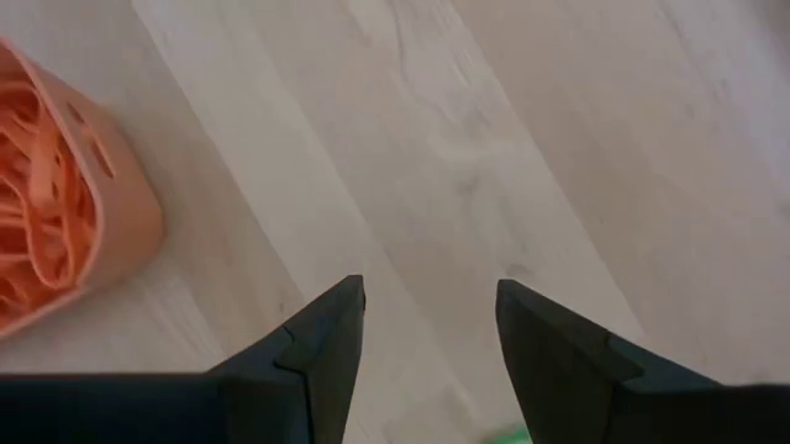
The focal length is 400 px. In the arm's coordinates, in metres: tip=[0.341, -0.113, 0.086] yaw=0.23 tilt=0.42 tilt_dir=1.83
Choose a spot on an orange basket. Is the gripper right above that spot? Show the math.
Orange basket: pixel (80, 211)
Spot straight below the gripper: (420, 272)
Offset right in the picture ≈ -0.140 m
Offset up in the picture ≈ 0.027 m
Picture right, in the arm's axes = (cos(yaw), sin(yaw)) = (cos(0.23), sin(0.23)) = (0.974, 0.228)
Picture up, in the arm's axes = (-sin(yaw), cos(yaw)) = (-0.228, 0.974)
Move = offset right · picture right + offset up · picture up = -0.140 · (0.974, 0.228) + 0.027 · (-0.228, 0.974) = (-0.143, -0.006) m
Target = tip + move = (0.341, -0.113) + (-0.143, -0.006) = (0.198, -0.119) m
Length of the move = √((-0.143)² + (-0.006)²) = 0.143 m
Lined up (within 0.02 m)? 0.143 ≥ 0.02, so no
